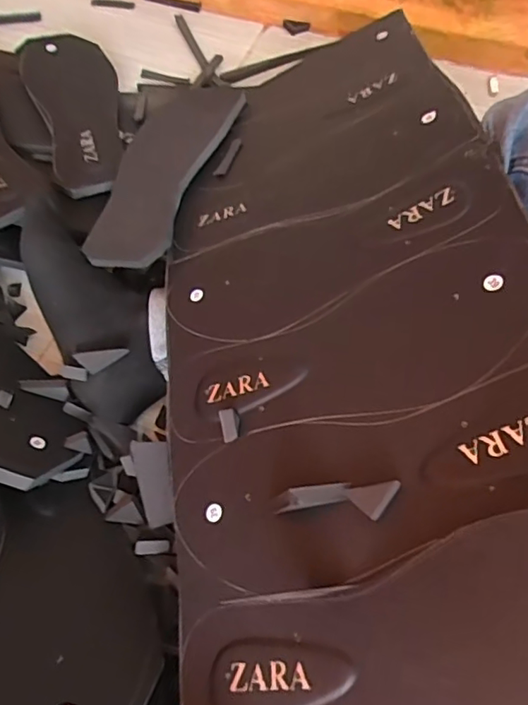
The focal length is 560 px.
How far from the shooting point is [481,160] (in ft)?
1.229

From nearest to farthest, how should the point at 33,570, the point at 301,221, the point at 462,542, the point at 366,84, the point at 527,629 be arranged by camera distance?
the point at 527,629 → the point at 462,542 → the point at 33,570 → the point at 301,221 → the point at 366,84

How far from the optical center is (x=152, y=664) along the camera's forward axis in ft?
1.065

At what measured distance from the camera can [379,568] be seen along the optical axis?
0.923 ft

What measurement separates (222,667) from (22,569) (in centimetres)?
13.9

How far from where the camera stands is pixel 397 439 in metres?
0.312

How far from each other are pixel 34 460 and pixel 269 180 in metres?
0.294

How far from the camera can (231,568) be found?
32.2cm

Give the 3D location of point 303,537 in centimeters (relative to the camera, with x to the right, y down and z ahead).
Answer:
(2.2, 10.3, 31.0)

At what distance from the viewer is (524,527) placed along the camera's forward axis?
0.240 meters

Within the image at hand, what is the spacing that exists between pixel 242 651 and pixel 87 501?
0.169 metres

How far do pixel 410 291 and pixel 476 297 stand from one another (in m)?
0.040

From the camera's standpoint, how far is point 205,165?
0.531 metres

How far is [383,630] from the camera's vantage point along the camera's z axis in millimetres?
267

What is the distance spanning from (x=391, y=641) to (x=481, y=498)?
0.081 meters

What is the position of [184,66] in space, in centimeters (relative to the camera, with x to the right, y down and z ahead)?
(-9.8, -35.1, 68.6)

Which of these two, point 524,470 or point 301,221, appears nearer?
point 524,470

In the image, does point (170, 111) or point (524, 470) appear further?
point (170, 111)

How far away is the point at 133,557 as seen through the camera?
38.1 cm

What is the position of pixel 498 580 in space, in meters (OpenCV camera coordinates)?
(0.102, 0.099, 0.244)

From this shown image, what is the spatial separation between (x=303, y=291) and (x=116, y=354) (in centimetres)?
15.5

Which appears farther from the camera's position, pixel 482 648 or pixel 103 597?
pixel 103 597

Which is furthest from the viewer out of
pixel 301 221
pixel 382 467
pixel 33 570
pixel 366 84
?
pixel 366 84
